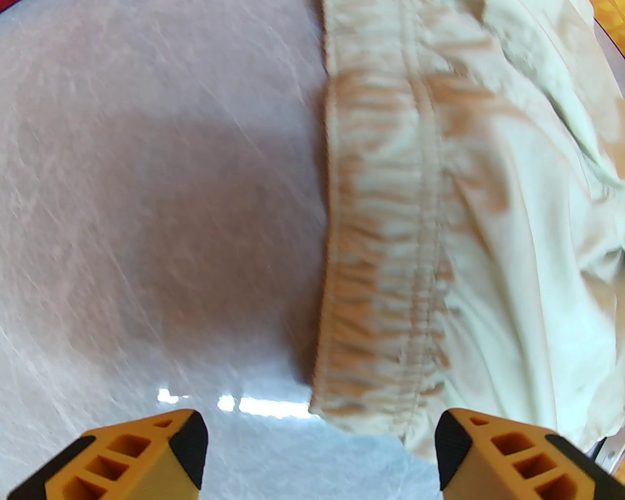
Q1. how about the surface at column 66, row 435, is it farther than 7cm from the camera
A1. yes

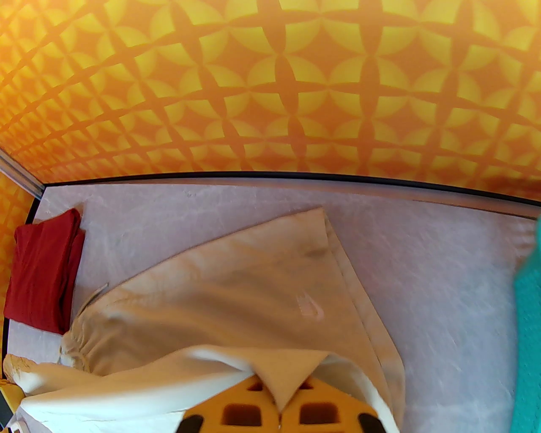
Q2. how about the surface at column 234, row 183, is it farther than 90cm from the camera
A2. no

